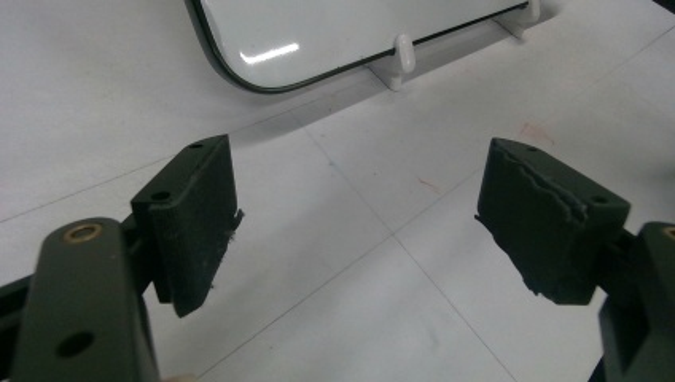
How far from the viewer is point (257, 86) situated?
165mm

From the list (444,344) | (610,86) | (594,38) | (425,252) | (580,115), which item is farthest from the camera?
(594,38)

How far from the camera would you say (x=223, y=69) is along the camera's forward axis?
15.4 centimetres

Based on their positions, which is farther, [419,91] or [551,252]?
[419,91]

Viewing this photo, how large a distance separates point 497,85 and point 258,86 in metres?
0.200

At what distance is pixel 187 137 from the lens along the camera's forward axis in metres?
0.177

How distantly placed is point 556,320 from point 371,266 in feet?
0.328

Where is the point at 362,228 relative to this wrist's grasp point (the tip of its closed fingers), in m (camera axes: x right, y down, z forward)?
(0.008, 0.023, 0.067)

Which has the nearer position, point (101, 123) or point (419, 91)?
point (101, 123)

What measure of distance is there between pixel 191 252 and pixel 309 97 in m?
0.155

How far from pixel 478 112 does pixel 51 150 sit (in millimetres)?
252

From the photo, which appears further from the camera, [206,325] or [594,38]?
[594,38]

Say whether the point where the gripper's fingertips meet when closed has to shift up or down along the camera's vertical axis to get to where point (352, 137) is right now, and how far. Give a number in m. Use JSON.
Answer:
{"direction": "up", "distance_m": 0.027}

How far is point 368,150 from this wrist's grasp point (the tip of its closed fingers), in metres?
0.098

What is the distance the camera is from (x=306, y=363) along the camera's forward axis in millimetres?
136

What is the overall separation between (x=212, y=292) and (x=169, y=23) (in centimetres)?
17.5

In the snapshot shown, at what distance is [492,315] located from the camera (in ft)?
0.547

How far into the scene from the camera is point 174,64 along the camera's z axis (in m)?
0.201

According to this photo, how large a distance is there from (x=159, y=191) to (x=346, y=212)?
0.112 m

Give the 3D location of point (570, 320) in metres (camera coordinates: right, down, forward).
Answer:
(0.120, 0.067, 0.176)

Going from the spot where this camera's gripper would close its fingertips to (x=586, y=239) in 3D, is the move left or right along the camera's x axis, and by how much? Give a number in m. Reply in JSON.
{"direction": "right", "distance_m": 0.049}

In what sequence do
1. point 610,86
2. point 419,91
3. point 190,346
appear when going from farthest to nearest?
point 610,86 → point 419,91 → point 190,346

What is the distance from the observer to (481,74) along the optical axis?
27.5cm

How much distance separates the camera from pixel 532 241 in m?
0.087

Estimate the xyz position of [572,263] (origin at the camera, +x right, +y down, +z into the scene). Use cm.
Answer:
(5.3, 1.6, 7.7)

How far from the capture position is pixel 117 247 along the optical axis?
0.217 feet

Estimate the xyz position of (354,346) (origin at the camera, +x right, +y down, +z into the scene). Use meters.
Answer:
(0.007, 0.065, 0.144)
